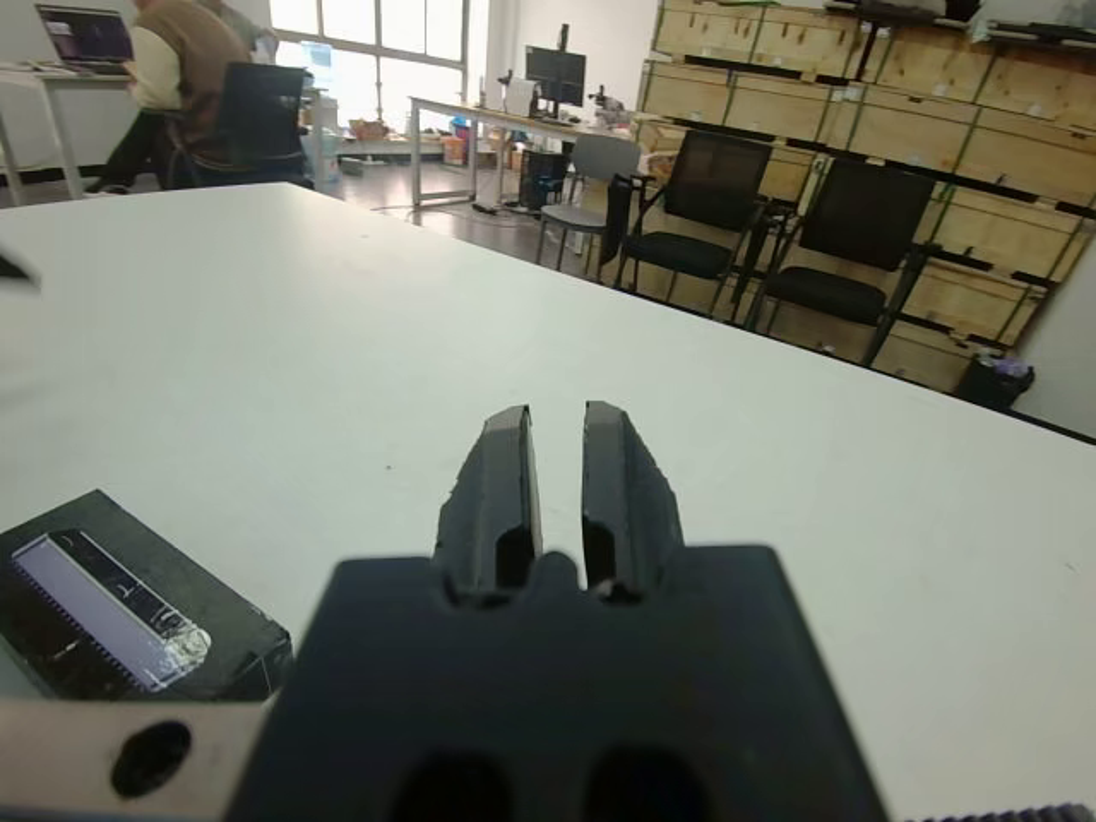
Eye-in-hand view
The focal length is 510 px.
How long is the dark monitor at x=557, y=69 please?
1.6 feet.
